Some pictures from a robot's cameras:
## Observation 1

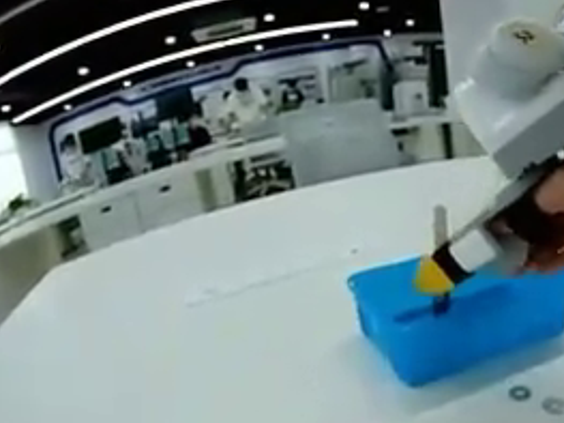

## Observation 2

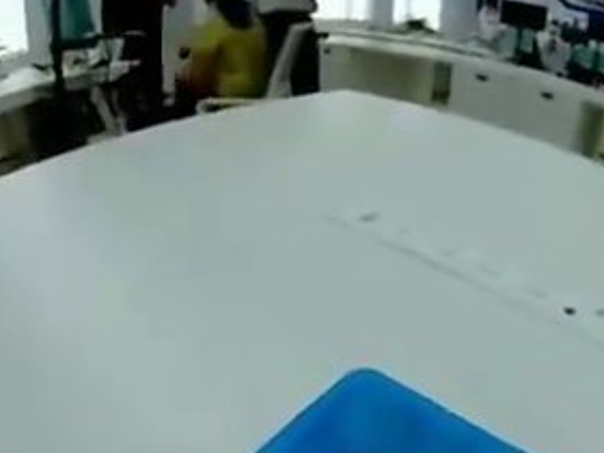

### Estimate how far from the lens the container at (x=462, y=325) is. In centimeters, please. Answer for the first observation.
29.2

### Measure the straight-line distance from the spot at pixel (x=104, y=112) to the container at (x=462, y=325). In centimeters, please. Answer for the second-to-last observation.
573.9

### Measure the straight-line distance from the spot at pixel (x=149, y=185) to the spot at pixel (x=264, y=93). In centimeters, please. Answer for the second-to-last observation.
304.7

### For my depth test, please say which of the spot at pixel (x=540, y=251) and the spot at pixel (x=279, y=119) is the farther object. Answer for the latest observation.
spot at pixel (x=279, y=119)

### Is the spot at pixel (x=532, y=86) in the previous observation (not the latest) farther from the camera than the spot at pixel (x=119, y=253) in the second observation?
No.

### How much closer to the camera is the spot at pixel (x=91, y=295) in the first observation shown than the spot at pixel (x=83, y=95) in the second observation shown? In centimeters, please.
129.9

